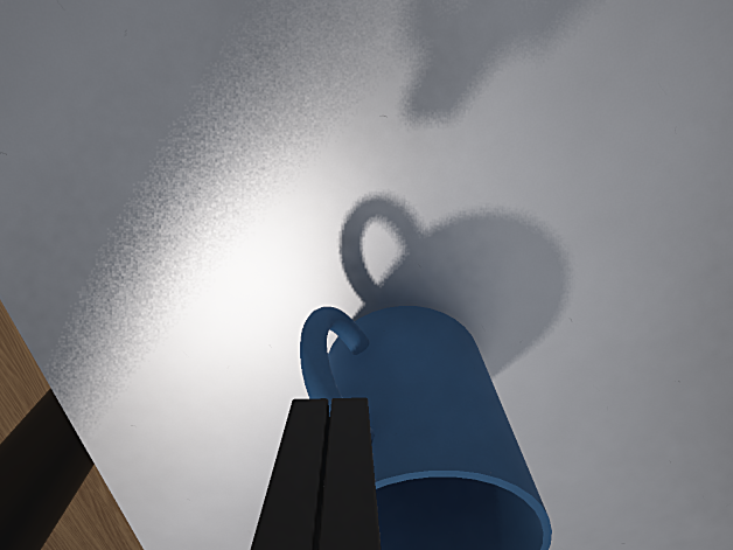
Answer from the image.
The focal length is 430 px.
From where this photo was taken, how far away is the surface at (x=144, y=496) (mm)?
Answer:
I'd say 280 millimetres.
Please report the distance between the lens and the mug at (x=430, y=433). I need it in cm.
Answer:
Depth: 14 centimetres.
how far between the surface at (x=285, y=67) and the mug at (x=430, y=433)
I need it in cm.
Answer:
My estimate is 14 centimetres.
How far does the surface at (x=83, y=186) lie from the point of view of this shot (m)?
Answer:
Maybe 0.18 metres.
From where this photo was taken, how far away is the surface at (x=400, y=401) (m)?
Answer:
0.16 metres or so.
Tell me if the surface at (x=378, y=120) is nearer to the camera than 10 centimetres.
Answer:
No.
